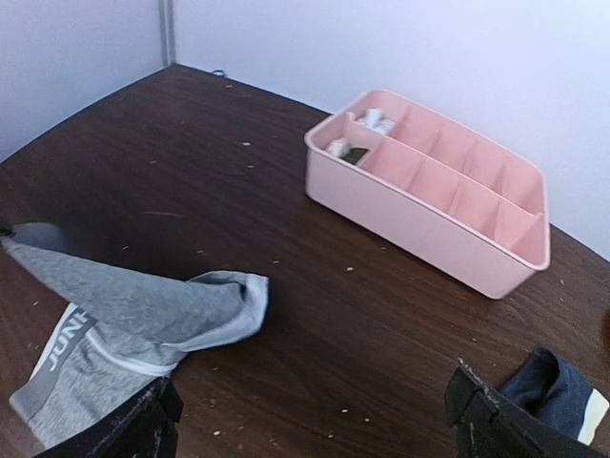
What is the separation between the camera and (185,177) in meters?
0.405

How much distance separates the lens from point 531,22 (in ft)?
1.020

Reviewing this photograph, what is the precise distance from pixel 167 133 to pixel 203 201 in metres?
0.177

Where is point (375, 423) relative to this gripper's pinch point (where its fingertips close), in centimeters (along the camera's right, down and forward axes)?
(5.5, 11.4, 14.8)

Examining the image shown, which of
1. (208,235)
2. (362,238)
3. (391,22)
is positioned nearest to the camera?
(208,235)

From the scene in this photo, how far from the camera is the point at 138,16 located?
1.799 feet

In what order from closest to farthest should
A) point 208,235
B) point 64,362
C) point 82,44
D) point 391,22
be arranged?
point 64,362 < point 208,235 < point 391,22 < point 82,44

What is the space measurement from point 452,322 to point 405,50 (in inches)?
15.65

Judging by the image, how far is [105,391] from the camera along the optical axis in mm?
219

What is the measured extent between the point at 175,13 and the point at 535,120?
770 mm

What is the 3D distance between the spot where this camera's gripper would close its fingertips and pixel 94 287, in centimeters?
16.9

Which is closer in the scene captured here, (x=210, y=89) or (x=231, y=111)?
(x=231, y=111)

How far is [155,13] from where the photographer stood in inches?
22.91

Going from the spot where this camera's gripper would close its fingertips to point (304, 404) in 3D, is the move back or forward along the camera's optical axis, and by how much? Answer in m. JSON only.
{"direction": "forward", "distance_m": 0.154}

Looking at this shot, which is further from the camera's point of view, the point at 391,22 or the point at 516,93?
the point at 391,22

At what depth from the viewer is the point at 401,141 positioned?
49.8cm

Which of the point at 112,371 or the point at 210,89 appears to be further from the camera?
the point at 210,89

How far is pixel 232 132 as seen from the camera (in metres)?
0.488

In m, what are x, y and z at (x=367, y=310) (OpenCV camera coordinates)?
(0.058, 0.084, 0.315)

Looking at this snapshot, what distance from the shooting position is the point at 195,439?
211 millimetres

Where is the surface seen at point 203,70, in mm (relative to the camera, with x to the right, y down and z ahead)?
(-249, -368, 671)

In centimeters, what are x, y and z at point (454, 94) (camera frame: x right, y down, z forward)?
(22.5, -20.6, 44.2)

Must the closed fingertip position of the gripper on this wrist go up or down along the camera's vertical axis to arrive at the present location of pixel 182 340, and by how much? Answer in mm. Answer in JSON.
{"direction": "down", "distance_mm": 37}

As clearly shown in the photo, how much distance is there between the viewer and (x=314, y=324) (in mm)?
298

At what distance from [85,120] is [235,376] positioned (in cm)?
52.5

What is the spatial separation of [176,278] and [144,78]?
532mm

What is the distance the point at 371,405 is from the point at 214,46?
27.96 inches
